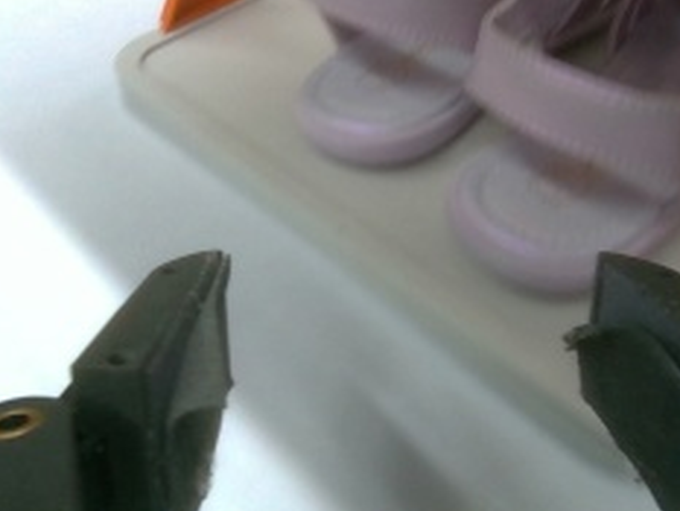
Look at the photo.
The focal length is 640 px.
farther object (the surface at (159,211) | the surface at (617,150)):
The surface at (159,211)
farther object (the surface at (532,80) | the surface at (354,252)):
The surface at (354,252)
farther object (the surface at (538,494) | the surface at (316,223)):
The surface at (316,223)
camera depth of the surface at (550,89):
14.6 centimetres
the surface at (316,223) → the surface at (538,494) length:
9.4 centimetres
